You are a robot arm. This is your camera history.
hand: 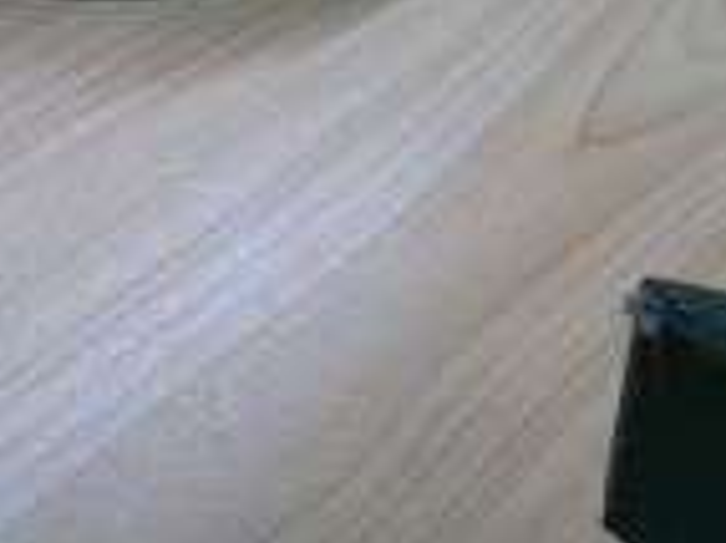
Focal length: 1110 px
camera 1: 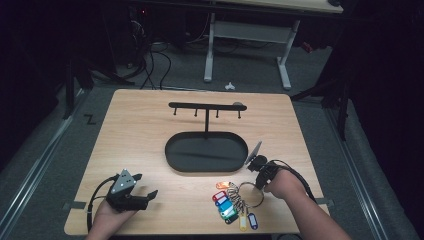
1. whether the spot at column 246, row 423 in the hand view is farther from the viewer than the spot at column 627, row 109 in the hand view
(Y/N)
N
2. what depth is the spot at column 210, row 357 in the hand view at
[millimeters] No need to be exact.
147 millimeters
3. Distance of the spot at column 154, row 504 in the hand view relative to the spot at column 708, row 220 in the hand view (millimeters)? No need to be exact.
96 millimeters
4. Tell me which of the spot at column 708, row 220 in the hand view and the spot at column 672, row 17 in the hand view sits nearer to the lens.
the spot at column 708, row 220 in the hand view
